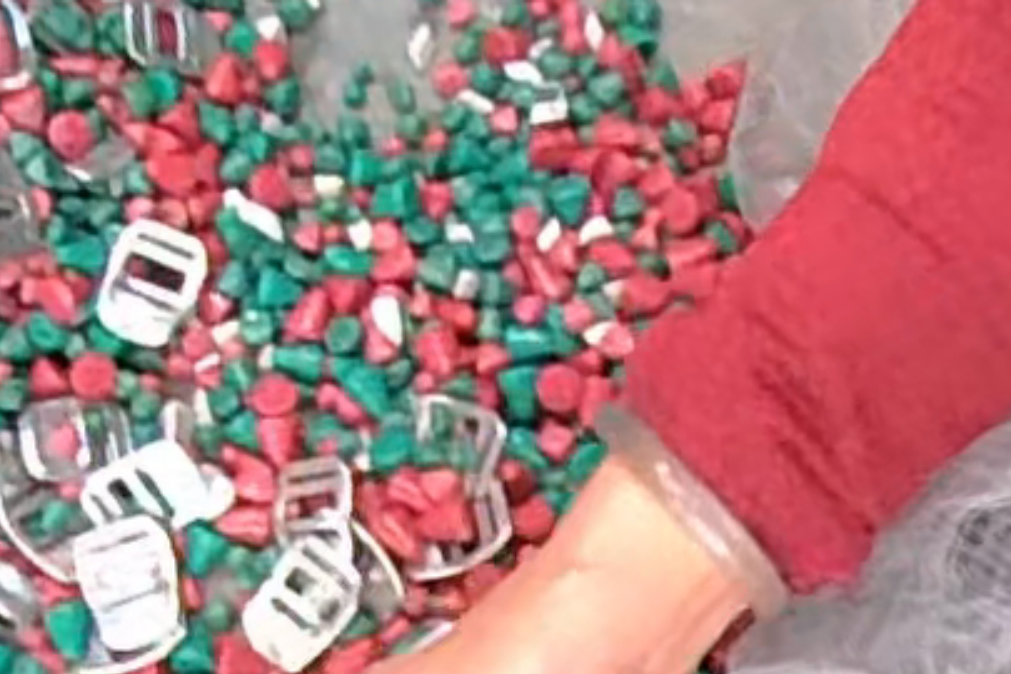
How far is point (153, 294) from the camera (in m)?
0.525
